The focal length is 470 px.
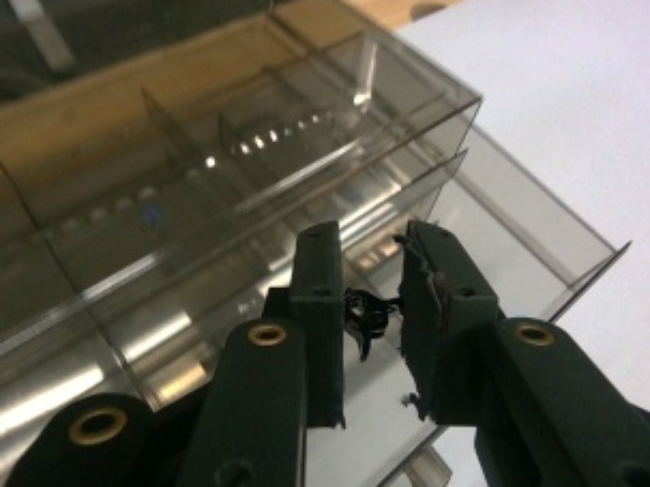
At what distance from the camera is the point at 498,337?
0.235 ft

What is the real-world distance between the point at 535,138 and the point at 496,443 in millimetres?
302

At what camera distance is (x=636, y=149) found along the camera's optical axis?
0.33 metres

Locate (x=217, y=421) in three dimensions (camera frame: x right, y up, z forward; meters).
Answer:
(-0.013, -0.021, 0.056)

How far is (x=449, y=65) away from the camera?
36.1 centimetres

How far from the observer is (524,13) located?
16.26 inches

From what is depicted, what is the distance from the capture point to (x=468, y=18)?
401 millimetres

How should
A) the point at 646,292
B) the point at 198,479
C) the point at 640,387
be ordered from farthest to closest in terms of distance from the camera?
the point at 646,292 → the point at 640,387 → the point at 198,479

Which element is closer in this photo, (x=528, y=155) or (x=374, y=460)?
(x=374, y=460)

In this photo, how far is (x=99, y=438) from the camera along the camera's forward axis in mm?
57

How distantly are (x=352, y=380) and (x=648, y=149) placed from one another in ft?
0.92

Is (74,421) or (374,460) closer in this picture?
(74,421)

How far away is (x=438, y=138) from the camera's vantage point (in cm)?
18.4

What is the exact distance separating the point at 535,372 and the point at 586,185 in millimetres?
288

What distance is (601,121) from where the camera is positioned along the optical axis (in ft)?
1.12

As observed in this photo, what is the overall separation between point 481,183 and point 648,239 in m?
0.17

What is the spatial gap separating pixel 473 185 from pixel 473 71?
202mm

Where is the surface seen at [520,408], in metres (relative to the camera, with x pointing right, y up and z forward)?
(0.026, -0.022, 0.061)

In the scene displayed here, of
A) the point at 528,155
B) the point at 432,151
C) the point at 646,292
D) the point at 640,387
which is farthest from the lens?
the point at 528,155

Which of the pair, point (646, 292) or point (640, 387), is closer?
point (640, 387)

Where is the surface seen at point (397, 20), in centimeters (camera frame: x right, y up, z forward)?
(6.6, 20.1, 41.8)

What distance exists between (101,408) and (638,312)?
0.926ft

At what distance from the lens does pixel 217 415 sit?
0.06 m
